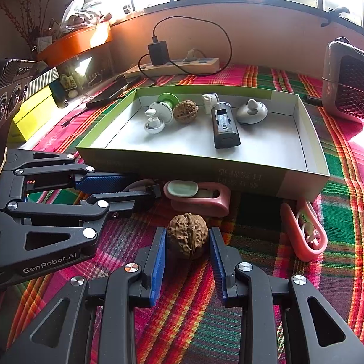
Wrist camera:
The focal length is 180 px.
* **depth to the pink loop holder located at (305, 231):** 10 cm
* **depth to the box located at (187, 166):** 14 cm
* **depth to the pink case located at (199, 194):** 13 cm
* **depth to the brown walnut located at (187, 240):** 11 cm
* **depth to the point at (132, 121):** 25 cm
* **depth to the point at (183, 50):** 45 cm
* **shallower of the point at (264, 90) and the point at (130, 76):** the point at (264, 90)
